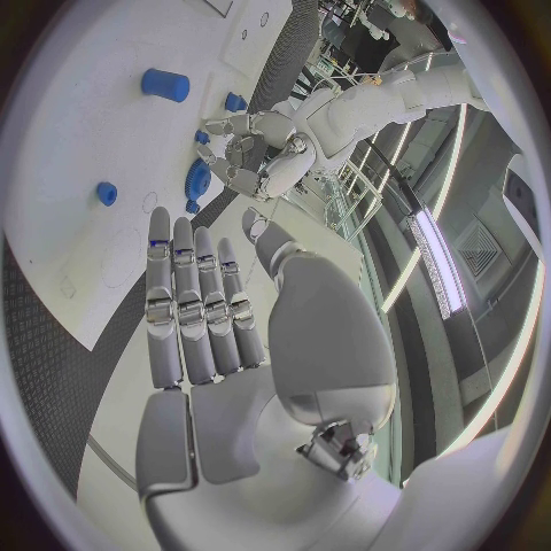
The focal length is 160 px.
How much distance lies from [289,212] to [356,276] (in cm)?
72.5

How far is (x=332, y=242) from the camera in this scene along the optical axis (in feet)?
4.036

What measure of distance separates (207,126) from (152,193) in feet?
0.355

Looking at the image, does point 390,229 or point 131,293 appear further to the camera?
point 390,229

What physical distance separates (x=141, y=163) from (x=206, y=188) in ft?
0.464

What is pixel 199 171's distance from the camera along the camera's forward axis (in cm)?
21.0

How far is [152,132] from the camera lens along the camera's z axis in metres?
0.098

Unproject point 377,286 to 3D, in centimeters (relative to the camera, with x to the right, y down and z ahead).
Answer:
(144.0, 12.5, 177.3)

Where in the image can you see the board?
(82, 172)

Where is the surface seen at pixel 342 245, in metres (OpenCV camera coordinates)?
(0.627, -0.205, 1.231)

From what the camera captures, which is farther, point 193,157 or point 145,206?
point 193,157

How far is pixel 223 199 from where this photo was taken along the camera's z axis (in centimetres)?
44.8

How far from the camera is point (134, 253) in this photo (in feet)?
0.514

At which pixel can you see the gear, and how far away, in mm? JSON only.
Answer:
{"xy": [196, 179], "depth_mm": 213}

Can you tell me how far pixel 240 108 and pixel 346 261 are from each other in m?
1.235

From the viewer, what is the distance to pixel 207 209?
36.8cm

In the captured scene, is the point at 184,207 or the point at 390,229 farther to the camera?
the point at 390,229

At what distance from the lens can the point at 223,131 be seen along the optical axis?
17.3cm

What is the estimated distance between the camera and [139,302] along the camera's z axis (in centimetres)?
21.3
